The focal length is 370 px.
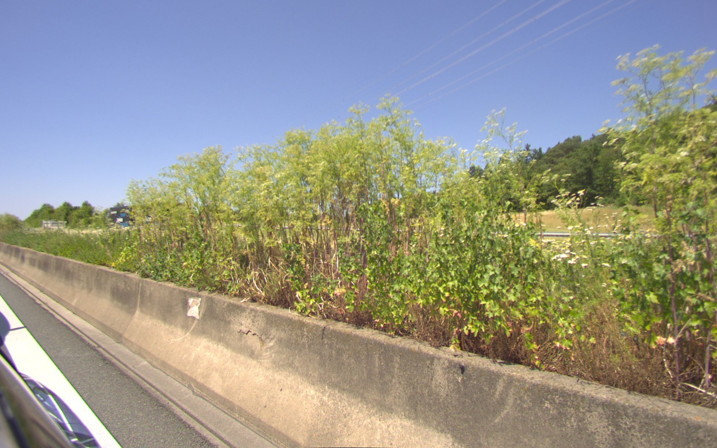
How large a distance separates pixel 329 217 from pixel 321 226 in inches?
5.1

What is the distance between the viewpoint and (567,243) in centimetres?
249

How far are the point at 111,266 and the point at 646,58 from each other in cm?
761

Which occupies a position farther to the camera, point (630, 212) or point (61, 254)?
point (61, 254)

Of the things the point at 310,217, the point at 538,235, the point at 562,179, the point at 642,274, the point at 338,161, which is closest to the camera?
the point at 538,235

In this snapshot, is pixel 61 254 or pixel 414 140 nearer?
pixel 414 140

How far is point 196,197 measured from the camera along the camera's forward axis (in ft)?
15.9

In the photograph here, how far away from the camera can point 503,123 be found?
2.72 metres

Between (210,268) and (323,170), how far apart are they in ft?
6.05

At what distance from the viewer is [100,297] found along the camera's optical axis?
625 centimetres

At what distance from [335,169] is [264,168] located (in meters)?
0.82

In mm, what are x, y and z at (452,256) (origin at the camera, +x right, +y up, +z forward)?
(721, -240, 2698)

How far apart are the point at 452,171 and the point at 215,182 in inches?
104

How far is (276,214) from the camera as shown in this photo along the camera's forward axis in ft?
10.5

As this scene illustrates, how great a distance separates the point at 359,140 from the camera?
11.7 feet

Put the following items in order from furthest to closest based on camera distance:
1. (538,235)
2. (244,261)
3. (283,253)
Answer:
1. (244,261)
2. (283,253)
3. (538,235)

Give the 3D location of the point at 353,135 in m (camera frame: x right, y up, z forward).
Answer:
(0.01, 0.79, 3.46)

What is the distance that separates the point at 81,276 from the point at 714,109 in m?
8.95

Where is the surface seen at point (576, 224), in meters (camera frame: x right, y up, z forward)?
(1.60, -0.01, 2.66)

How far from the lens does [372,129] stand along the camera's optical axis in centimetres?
350

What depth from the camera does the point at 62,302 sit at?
24.6 ft

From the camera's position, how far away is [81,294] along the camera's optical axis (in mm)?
6945

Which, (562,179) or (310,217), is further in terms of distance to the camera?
(310,217)
